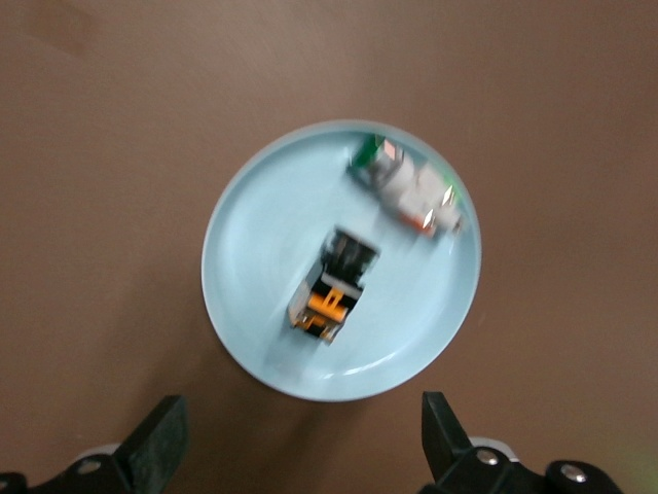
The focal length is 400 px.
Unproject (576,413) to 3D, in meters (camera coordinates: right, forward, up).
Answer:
(0.214, 0.346, -0.142)

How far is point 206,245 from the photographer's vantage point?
238 millimetres

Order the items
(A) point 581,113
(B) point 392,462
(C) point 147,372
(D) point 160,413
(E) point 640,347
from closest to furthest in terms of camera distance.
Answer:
(D) point 160,413 → (C) point 147,372 → (A) point 581,113 → (B) point 392,462 → (E) point 640,347

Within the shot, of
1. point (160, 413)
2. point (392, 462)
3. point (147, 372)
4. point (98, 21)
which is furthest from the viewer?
point (392, 462)

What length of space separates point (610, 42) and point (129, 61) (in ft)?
1.053

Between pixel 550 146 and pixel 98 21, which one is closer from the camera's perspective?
pixel 98 21

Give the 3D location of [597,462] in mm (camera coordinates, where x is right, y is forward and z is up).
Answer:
(245, 364, -195)

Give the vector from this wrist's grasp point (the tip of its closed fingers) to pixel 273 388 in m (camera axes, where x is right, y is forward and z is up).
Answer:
(-0.029, 0.106, -0.031)

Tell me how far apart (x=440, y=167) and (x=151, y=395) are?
0.796 feet

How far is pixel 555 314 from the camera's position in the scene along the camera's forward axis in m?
0.321

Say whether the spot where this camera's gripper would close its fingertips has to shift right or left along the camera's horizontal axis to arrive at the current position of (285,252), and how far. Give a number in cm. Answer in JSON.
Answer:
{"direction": "left", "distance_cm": 2.1}

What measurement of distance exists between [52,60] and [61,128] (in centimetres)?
3.6

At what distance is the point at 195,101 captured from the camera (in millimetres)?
236

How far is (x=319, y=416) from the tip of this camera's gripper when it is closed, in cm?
14.6

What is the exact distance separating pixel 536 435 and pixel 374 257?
23.5cm

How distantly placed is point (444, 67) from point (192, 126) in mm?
166

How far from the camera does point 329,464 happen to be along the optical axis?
30.7 cm

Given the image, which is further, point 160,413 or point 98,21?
point 98,21

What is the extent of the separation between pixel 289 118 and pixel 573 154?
8.31 inches

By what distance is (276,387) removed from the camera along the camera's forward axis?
0.881 feet

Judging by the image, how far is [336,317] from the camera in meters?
0.242

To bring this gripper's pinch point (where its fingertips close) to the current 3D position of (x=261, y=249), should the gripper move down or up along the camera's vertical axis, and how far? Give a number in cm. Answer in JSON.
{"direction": "up", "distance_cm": 6.3}

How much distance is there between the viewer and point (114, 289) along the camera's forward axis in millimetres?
249

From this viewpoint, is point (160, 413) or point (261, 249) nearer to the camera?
point (160, 413)

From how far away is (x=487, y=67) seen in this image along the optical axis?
0.878 ft

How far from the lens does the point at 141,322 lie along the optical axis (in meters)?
0.257

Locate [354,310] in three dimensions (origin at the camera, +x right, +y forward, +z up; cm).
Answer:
(1.5, 28.2, -4.2)
